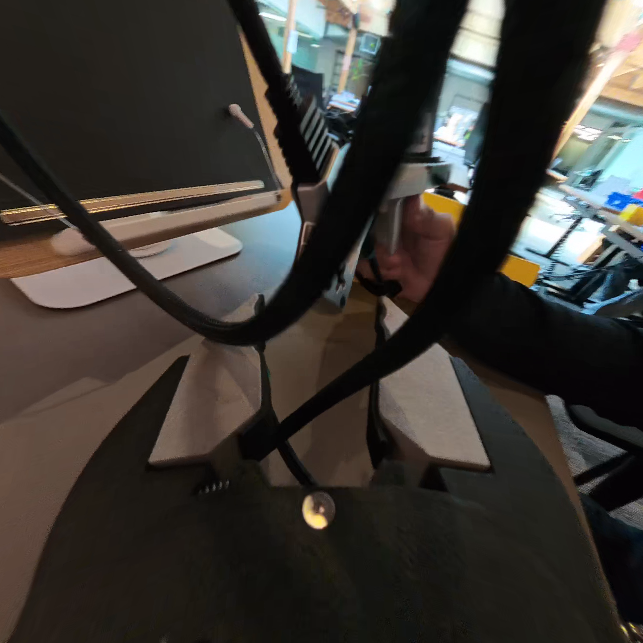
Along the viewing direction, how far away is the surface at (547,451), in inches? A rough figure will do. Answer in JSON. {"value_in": 10}
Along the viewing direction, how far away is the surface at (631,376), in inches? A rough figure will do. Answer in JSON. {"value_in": 11}
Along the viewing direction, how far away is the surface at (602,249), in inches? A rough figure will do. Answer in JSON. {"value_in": 123}
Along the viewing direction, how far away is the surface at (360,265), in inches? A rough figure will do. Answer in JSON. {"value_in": 10}
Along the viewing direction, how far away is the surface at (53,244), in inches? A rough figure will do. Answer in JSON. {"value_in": 7}
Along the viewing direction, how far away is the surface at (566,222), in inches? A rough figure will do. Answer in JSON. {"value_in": 162}
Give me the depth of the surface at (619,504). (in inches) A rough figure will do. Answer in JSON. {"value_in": 16}
